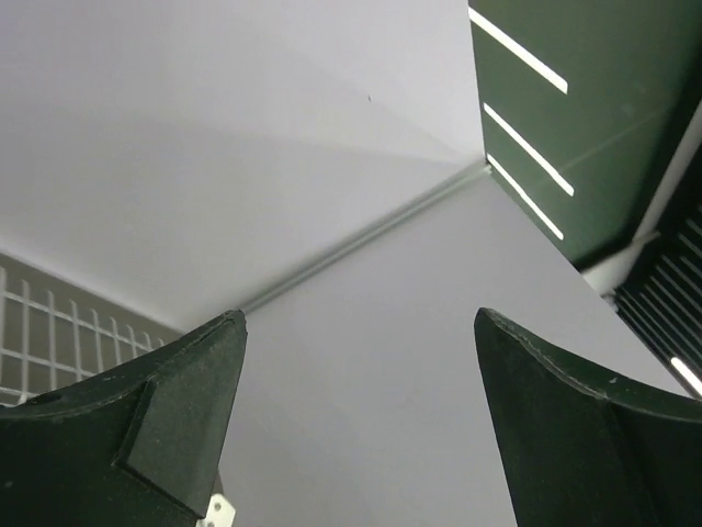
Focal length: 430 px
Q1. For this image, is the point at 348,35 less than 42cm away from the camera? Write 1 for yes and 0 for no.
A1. 0

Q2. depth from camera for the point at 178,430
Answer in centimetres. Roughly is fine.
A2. 10cm

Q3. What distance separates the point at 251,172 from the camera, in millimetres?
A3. 869mm

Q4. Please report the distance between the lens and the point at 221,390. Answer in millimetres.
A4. 123mm

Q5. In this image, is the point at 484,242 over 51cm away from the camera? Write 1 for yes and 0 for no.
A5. 1

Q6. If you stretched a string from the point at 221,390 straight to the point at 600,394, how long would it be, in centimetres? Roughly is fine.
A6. 10cm

